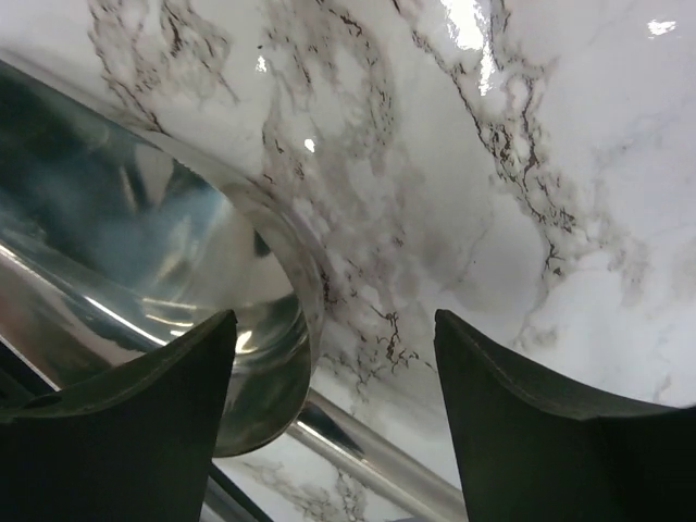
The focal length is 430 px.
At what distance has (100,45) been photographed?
0.419 feet

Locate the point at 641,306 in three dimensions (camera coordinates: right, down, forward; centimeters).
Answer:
(11.4, 1.7, 16.6)

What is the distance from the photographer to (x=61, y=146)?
139 mm

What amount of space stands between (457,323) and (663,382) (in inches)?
5.05

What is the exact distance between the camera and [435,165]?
0.141m

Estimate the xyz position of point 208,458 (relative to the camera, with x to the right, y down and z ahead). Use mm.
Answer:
(-41, 56, 121)

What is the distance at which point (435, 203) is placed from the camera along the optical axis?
5.86 inches

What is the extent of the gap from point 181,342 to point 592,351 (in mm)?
164

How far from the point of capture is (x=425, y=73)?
0.126 m

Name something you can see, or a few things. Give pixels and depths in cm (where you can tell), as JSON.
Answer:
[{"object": "glass vessel", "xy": [131, 262]}, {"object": "metal rail", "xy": [370, 461], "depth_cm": 23.4}]

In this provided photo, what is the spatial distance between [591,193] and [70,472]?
156mm

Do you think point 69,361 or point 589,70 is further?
point 69,361

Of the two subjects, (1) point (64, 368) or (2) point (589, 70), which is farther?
(1) point (64, 368)

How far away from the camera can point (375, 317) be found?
179 millimetres

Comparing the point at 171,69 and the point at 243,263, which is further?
the point at 243,263

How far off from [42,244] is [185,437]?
0.110 m

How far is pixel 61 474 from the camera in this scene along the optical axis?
0.200ft

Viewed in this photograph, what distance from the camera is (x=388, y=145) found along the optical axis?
13.9 centimetres
